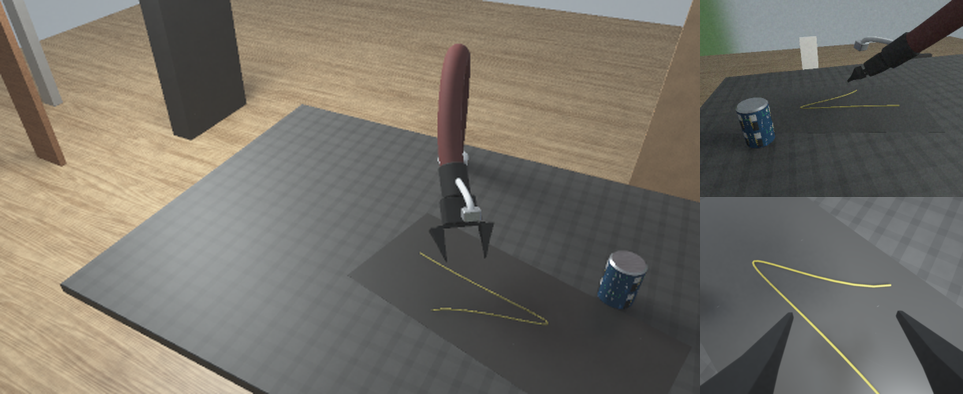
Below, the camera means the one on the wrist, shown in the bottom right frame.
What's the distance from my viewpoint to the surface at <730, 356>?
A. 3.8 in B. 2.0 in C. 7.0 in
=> C
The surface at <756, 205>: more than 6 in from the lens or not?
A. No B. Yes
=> B
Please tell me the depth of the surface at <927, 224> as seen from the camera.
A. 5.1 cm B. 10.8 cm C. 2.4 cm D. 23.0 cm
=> D
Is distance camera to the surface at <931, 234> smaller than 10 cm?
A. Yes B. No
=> B
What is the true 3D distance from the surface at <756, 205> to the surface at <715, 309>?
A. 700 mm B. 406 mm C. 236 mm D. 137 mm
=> C
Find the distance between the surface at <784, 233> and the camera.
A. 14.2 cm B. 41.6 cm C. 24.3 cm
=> C
